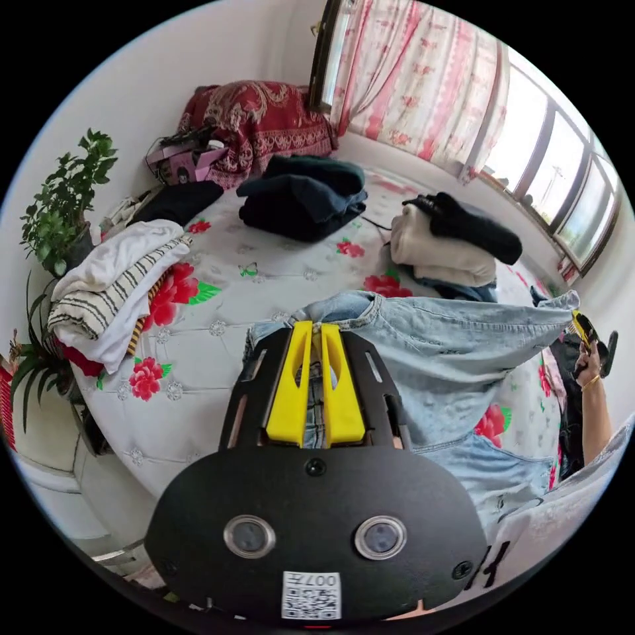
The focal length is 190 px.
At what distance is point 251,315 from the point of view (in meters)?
0.309

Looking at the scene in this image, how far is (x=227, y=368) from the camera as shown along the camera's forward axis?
256 millimetres

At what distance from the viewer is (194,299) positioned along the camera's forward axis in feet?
1.004

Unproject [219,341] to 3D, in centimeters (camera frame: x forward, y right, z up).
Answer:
(27.5, -16.4, -3.0)

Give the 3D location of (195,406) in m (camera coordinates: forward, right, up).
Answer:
(0.217, -0.181, -0.120)

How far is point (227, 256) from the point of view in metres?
0.377

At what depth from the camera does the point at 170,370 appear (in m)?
0.234

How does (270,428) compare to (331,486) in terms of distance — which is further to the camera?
(270,428)

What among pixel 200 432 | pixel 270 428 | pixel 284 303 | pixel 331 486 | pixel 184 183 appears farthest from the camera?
pixel 184 183

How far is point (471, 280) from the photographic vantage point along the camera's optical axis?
0.355 meters

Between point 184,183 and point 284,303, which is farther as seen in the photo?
point 184,183

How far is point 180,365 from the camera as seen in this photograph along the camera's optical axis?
242mm

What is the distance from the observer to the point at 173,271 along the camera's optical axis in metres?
0.334

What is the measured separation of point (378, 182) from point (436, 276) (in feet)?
2.887

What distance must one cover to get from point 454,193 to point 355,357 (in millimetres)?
1662

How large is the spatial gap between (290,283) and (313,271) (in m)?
0.060

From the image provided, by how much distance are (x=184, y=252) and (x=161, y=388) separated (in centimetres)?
26.4

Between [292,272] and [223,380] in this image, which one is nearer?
[223,380]

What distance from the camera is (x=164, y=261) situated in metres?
0.259

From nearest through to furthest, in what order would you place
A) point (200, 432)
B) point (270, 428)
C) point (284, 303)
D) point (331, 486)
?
1. point (331, 486)
2. point (270, 428)
3. point (200, 432)
4. point (284, 303)

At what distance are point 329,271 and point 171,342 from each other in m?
0.338

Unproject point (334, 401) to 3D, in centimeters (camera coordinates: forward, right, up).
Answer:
(7.3, 0.6, -3.2)

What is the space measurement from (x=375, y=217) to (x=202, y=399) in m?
0.709
